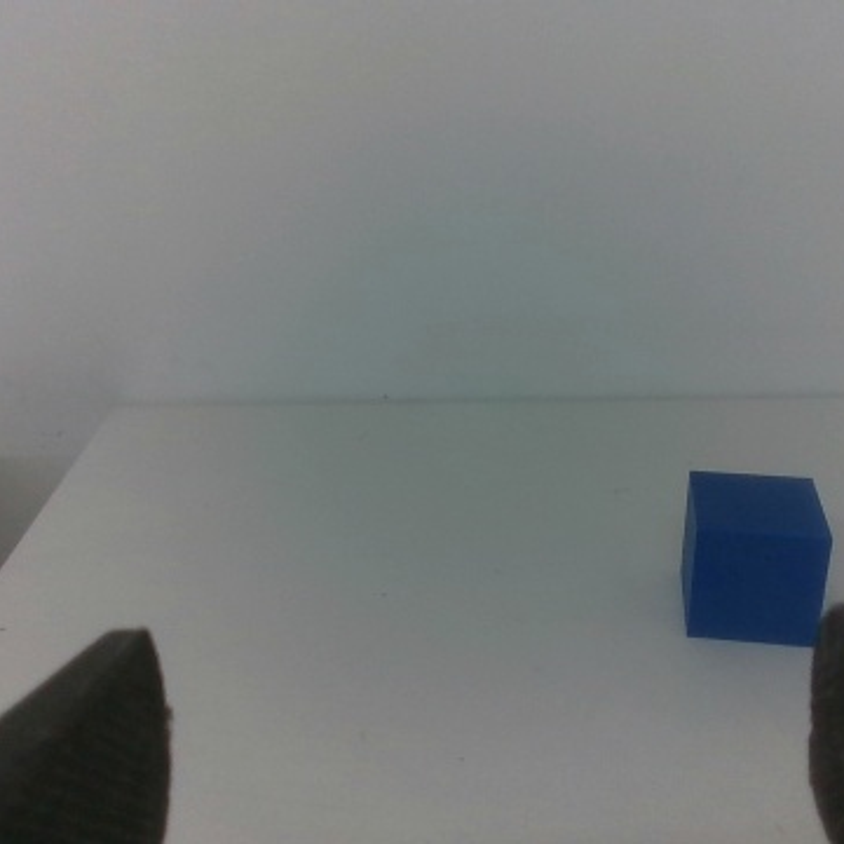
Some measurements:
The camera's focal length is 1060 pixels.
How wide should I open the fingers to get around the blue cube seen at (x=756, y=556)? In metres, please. 0.054 metres
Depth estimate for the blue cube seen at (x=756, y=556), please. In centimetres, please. 40.9 centimetres
